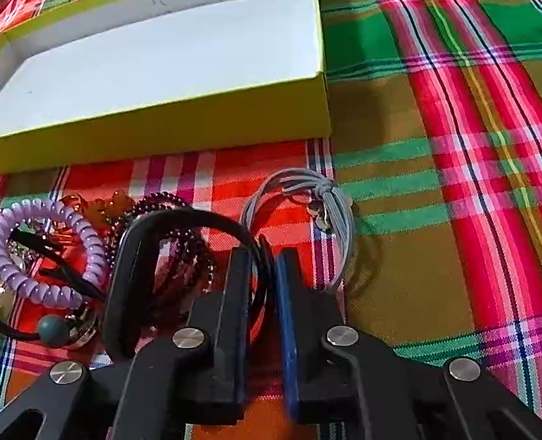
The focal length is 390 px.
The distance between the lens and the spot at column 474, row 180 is 14.3 cm.
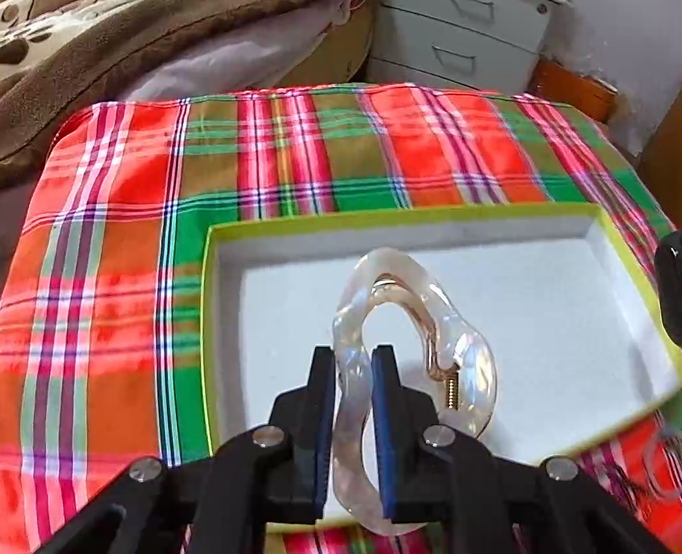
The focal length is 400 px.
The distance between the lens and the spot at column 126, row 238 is 23.5 cm.
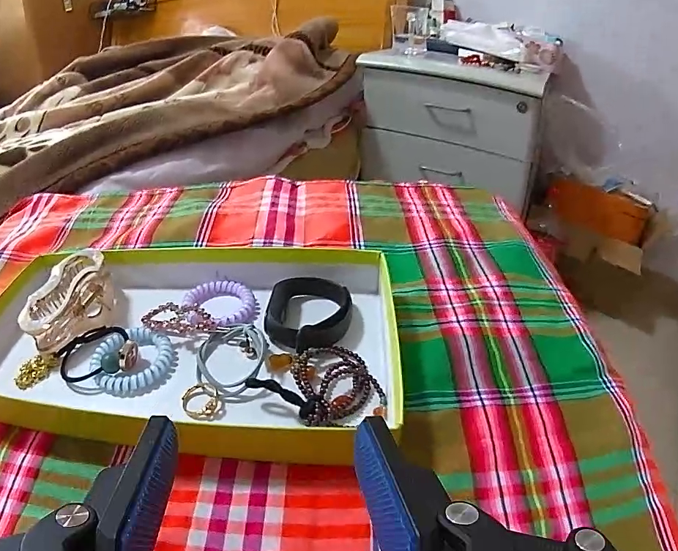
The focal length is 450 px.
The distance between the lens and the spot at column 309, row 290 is 31.6 cm.
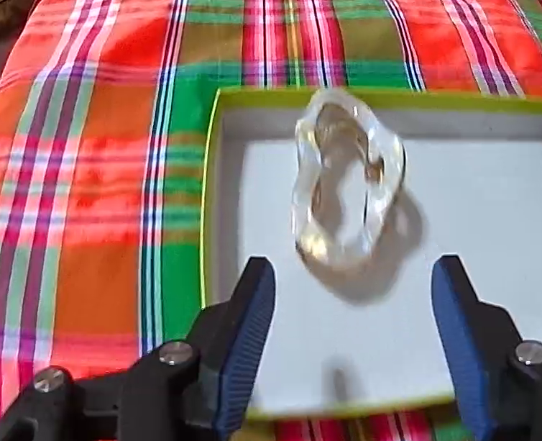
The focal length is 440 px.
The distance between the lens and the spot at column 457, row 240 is 21.1 cm.
